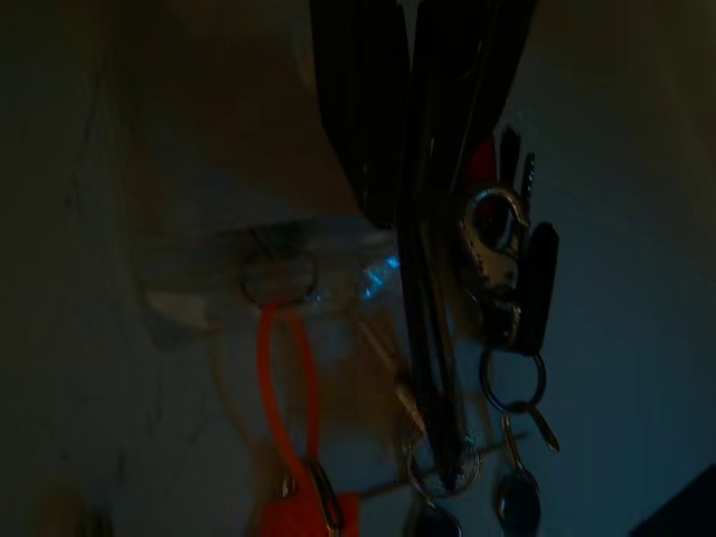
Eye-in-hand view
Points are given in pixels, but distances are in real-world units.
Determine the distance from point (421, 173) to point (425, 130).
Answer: Approximately 0.8 cm.
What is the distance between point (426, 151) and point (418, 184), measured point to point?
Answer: Approximately 0.7 cm.
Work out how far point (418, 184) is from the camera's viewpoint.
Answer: Approximately 8.4 cm.
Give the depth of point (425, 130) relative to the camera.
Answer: Approximately 7.7 cm.
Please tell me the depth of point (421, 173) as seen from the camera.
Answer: Approximately 8.2 cm.
